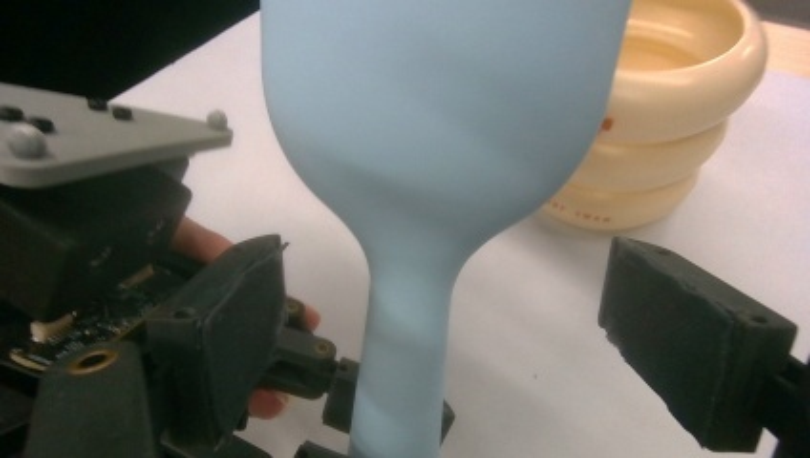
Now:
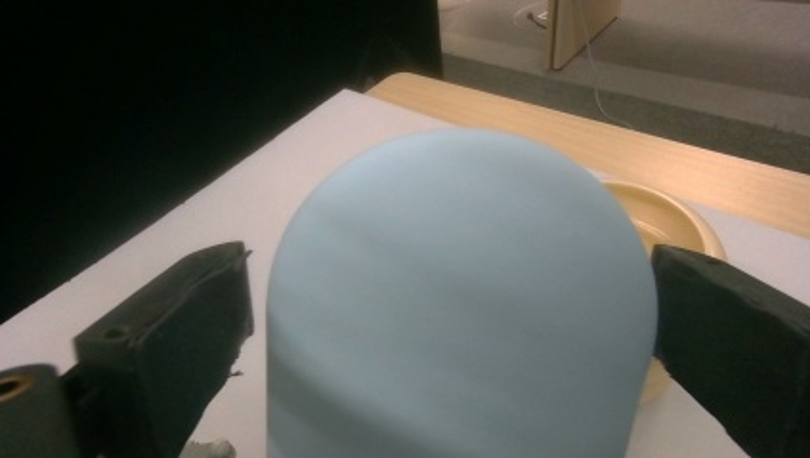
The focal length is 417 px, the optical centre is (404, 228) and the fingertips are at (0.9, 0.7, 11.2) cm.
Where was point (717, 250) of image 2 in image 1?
[754, 56]
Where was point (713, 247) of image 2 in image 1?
[753, 44]
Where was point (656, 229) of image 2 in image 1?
[677, 32]
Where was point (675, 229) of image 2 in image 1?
[707, 29]
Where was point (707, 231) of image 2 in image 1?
[755, 19]
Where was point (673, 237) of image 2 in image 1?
[698, 36]
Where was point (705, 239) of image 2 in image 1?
[748, 28]
